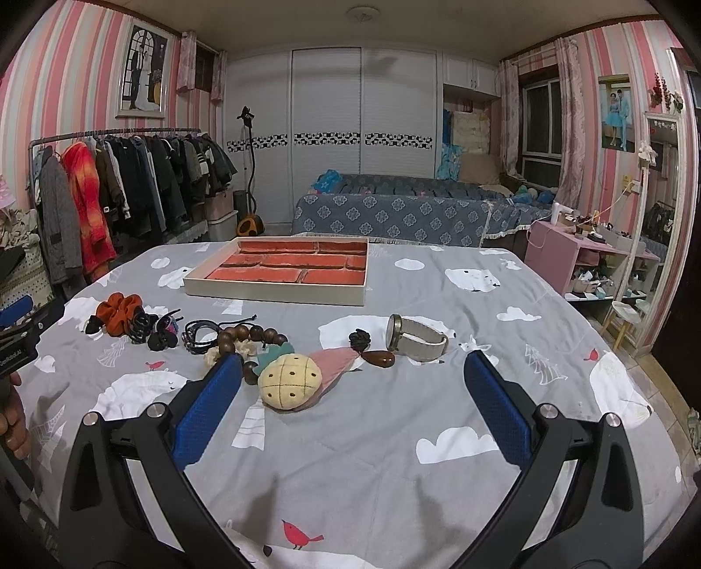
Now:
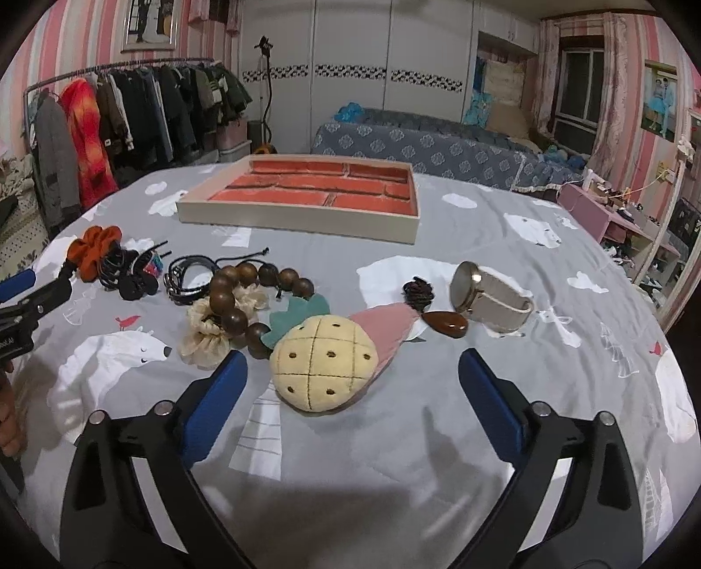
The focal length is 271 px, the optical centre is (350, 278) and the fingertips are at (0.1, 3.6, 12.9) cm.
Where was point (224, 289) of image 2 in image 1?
[227, 341]
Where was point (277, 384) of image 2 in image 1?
[262, 394]
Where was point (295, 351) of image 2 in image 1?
[272, 373]
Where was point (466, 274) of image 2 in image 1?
[392, 322]
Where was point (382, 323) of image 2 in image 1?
[330, 359]
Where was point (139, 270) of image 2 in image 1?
[162, 329]
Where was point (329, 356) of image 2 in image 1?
[291, 374]
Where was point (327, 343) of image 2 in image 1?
[290, 367]
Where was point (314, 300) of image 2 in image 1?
[285, 345]
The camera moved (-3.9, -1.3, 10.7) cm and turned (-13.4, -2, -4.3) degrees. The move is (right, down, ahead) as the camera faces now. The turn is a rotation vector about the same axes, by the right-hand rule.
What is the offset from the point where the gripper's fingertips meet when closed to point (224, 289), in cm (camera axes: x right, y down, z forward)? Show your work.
Match in image 1: (227, 341)
Lens distortion: too large to triangulate
Depth ≈ 18.2 cm
Right of the camera ≈ -9.2 cm
Down from the camera ≈ 0.8 cm
Offset = (right, down, depth) - fingertips = (-9.2, 0.8, 18.2) - (0.1, 3.6, 12.9) = (-9.3, -2.8, 5.3) cm
If I closed now, would that point be between the fingertips? no
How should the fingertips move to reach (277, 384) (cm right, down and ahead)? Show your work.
Match in image 1: (262, 394)
Lens distortion: too large to triangulate
Depth ≈ 13.9 cm
Right of the camera ≈ -4.0 cm
Down from the camera ≈ 5.9 cm
Offset = (right, down, depth) - fingertips = (-4.0, 5.9, 13.9) - (0.1, 3.6, 12.9) = (-4.1, 2.3, 1.0) cm
If I closed now, would that point be between the fingertips? no
